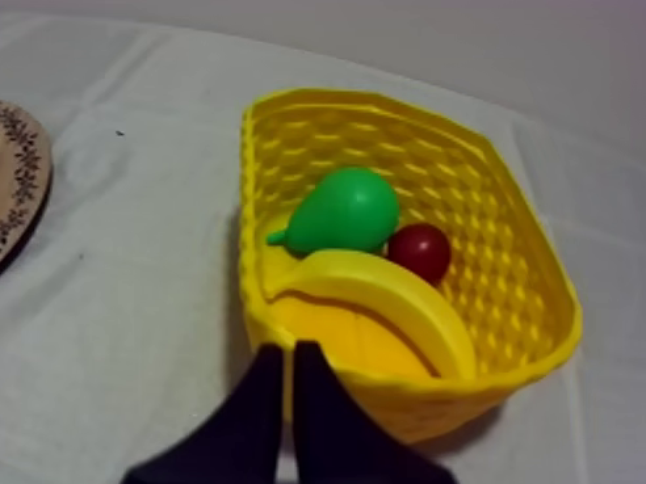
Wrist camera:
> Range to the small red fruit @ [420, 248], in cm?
About 34.3 centimeters.
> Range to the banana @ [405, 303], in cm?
About 31.7 centimeters.
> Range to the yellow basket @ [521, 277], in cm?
About 29.8 centimeters.
